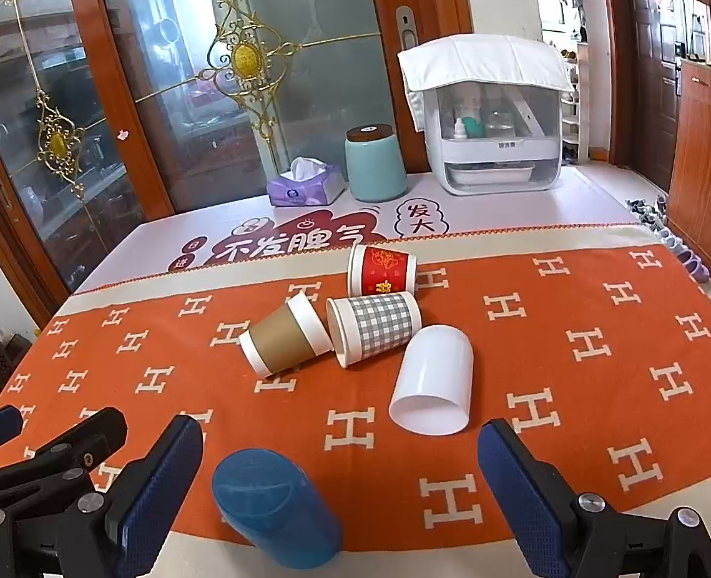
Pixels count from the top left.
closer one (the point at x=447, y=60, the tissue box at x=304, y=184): the point at x=447, y=60
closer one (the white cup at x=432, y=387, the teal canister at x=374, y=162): the white cup
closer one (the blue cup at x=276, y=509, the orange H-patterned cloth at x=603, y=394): the blue cup
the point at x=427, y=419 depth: 12.5 in
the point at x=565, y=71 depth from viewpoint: 21.5 in
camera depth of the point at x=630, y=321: 15.2 in
